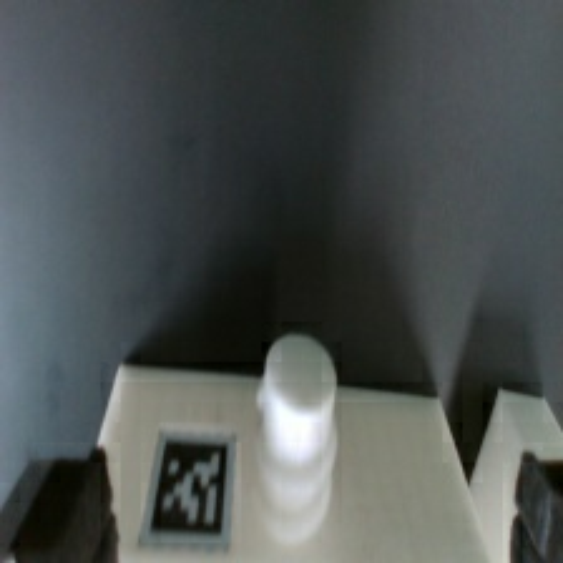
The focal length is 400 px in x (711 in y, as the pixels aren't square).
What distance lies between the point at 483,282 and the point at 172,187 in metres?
0.108

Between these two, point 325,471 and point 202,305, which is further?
point 202,305

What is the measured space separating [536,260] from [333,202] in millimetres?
74

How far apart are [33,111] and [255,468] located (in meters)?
0.088

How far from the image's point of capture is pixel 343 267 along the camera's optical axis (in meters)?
0.136

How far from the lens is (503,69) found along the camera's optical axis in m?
0.120

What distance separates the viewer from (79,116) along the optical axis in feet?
0.383

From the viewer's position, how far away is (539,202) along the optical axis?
133mm

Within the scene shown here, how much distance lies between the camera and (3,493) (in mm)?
156

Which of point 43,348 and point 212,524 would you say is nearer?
point 212,524

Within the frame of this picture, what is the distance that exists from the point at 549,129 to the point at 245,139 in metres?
0.096

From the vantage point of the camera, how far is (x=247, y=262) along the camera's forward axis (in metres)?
0.133

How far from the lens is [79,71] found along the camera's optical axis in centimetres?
11.3

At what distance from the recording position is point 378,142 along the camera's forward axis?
12.4 cm

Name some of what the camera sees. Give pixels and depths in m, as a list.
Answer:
- round white peg (297, 403): 0.104 m

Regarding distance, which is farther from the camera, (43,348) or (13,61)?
(43,348)

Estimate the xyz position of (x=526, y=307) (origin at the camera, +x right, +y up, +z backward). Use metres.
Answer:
(0.088, -0.006, -0.145)

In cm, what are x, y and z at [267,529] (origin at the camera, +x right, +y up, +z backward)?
(-0.5, -4.0, -11.3)
